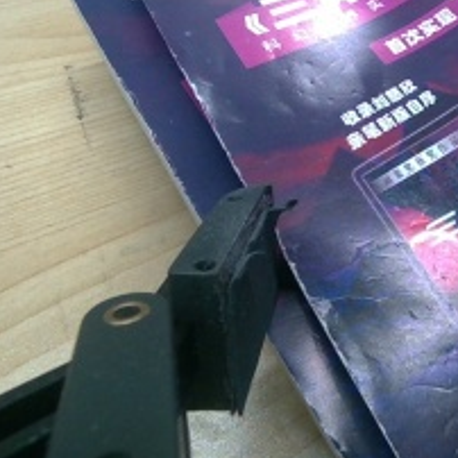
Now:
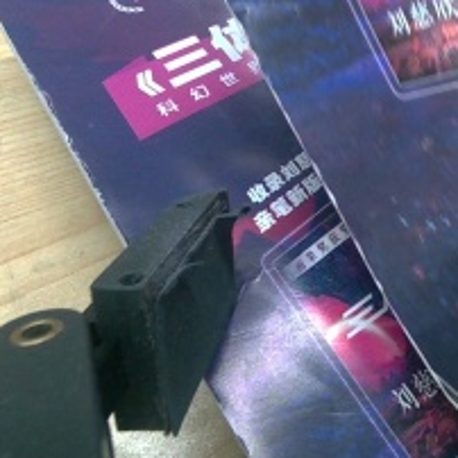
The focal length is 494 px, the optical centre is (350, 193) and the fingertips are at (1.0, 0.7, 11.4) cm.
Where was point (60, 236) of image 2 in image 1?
[143, 224]
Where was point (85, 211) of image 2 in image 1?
[165, 201]
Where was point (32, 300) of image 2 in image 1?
[121, 281]
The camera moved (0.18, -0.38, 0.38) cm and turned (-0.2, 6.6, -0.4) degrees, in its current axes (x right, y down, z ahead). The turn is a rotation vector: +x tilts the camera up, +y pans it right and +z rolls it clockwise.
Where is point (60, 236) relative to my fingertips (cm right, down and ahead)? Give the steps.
Match in image 1: (143, 224)
Lens distortion: small
Corrected for the turn = (143, 224) rotated by (0.2, -6.6, 0.4) degrees = (72, 222)
Shift in y = 222 - 236 = -14 px
Pixels from centre = 222 - 193 = 29 px
Depth = (focal length * move down - pixels from centre * move ahead) / shift = (494 * (-0.38) - 29 * 0.38) / (-14) = (-187.72 - 11.02) / (-14) = -198.74 / (-14) = 14.2 cm
Right of the camera = (x - centre x) * depth / focal length = (60 - 350) * 14.2 / 494 = -8.3 cm
Down from the camera = (y - centre y) * depth / focal length = (236 - 193) * 14.2 / 494 = 1.2 cm
Offset = (right, down, depth) - fingertips = (-8.3, 1.2, 14.2) - (1.0, 0.7, 11.4) = (-9.3, 0.5, 2.8) cm
Is that point where the fingertips would close? no
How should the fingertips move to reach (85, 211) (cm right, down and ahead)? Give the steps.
Match in image 1: (165, 201)
Lens distortion: small
Corrected for the turn = (165, 201) rotated by (0.2, -6.6, 0.4) degrees = (97, 198)
Shift in y = 198 - 211 = -13 px
Pixels from centre = 198 - 193 = 5 px
Depth = (focal length * move down - pixels from centre * move ahead) / shift = (494 * (-0.38) - 5 * 0.38) / (-13) = (-187.72 - 1.9) / (-13) = -189.62 / (-13) = 14.6 cm
Right of the camera = (x - centre x) * depth / focal length = (85 - 350) * 14.6 / 494 = -7.8 cm
Down from the camera = (y - centre y) * depth / focal length = (211 - 193) * 14.6 / 494 = 0.5 cm
Offset = (right, down, depth) - fingertips = (-7.8, 0.5, 14.6) - (1.0, 0.7, 11.4) = (-8.8, -0.2, 3.2) cm
Is that point where the fingertips would close? no
